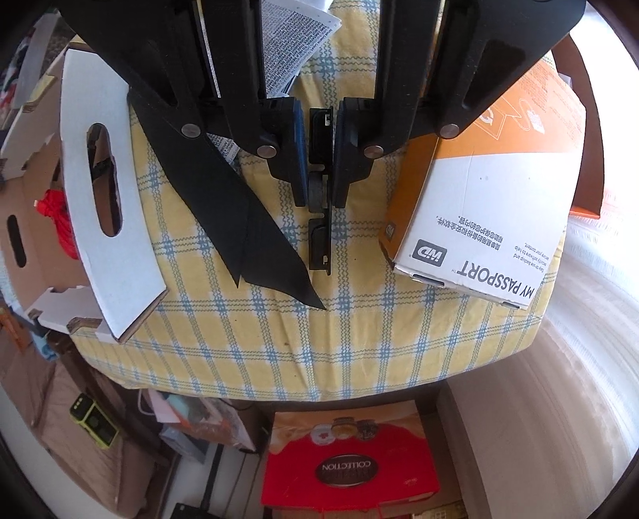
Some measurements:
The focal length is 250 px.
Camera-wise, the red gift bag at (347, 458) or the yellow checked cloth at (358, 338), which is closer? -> The yellow checked cloth.
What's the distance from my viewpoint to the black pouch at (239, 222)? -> 5.2 inches.
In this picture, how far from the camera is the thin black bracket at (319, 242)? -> 5.4 inches.
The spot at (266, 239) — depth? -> 5.4 inches.
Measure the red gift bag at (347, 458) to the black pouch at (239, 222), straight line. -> 18.5 inches.
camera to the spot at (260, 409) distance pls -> 19.4 inches.
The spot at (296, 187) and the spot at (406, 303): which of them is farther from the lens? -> The spot at (406, 303).
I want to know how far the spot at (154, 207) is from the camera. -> 5.2 inches.
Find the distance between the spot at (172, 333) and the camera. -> 6.9 inches.
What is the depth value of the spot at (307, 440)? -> 16.3 inches.
